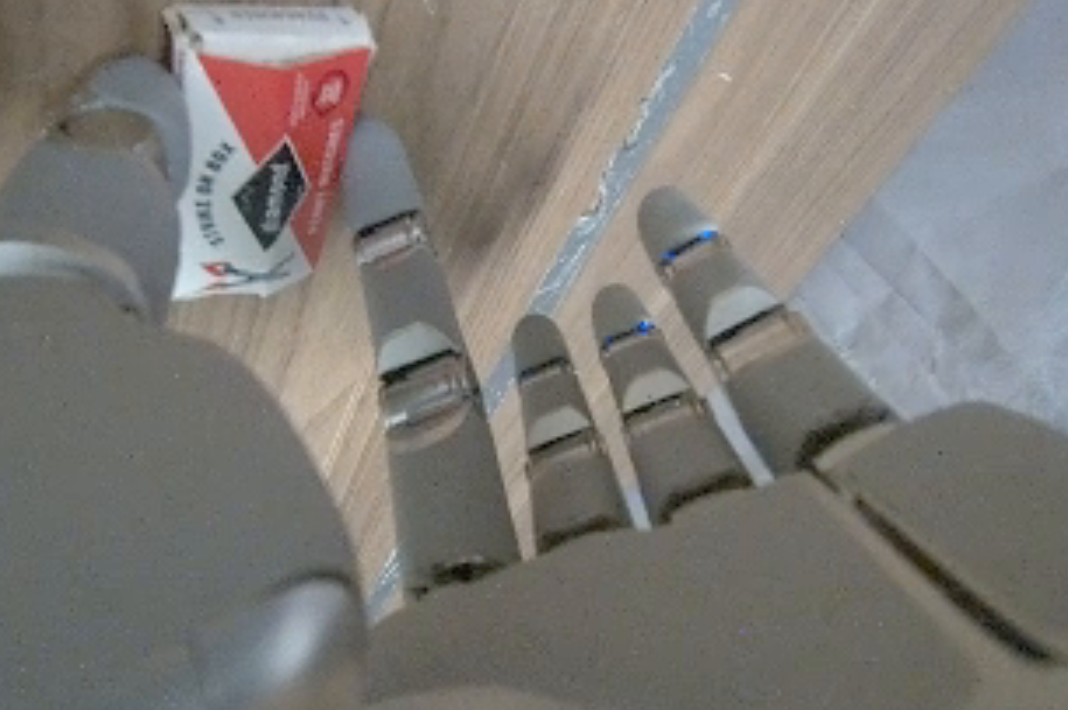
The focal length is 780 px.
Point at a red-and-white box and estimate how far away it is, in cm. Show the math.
Pixel: (271, 61)
Opposite edges: (268, 8), (279, 288)
Size in pixels = sqrt((279 - 268)^2 + (288 - 8)^2) = 280 px
True size: about 4.9 cm
Depth = focal length * true size / size in pixels = 780 * 4.9 / 280 = 13.7 cm
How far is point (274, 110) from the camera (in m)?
0.129
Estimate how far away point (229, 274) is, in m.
0.149
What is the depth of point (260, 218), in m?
0.143
